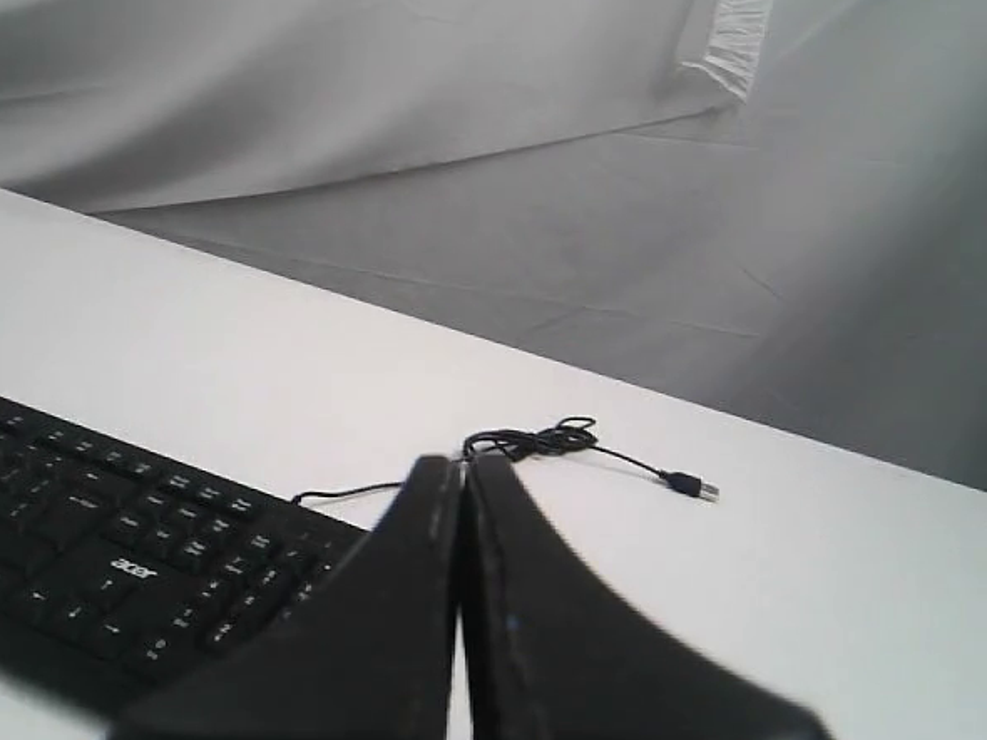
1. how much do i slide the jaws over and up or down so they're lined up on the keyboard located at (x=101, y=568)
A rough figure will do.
16 cm to the left, then 16 cm down
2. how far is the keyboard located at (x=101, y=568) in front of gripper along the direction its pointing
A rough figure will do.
~21 cm
